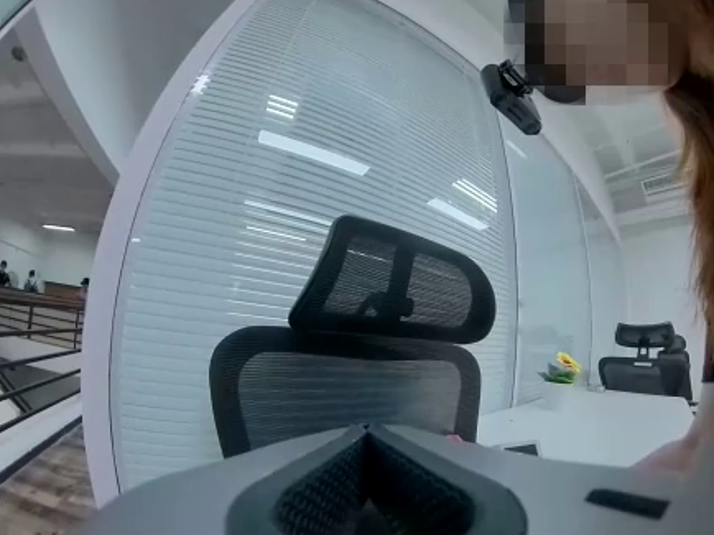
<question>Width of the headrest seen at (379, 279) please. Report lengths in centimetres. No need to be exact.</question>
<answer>Roughly 17 cm</answer>
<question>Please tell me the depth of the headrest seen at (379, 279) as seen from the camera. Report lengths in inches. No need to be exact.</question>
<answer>Roughly 14 in</answer>
